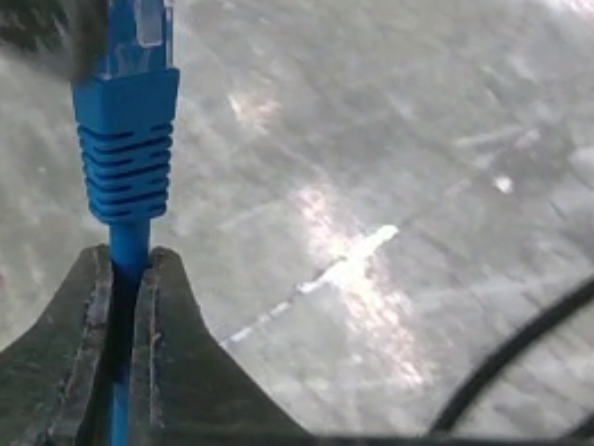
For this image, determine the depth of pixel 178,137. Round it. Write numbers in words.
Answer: Sixteen inches.
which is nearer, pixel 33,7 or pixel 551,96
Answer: Pixel 33,7.
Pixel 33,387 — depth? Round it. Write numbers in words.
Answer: Three inches.
